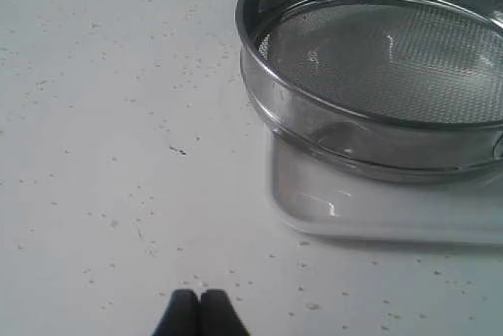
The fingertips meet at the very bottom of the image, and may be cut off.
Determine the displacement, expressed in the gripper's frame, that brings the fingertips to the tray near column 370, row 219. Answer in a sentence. In the end effector's own frame, reaching the tray near column 370, row 219 takes a move of 10 cm to the right, 4 cm down and 15 cm forward.
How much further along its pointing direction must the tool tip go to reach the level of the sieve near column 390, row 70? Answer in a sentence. The approach-axis offset between the TCP and the sieve near column 390, row 70 is 24 cm.
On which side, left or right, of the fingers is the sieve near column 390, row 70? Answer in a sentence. Relative to my fingers, the sieve near column 390, row 70 is on my right.
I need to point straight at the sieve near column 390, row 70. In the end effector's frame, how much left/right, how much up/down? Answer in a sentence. To center the sieve near column 390, row 70 on the tool axis, the gripper moves 13 cm to the right and 4 cm up.
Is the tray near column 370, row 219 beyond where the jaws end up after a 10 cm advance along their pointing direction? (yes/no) Yes
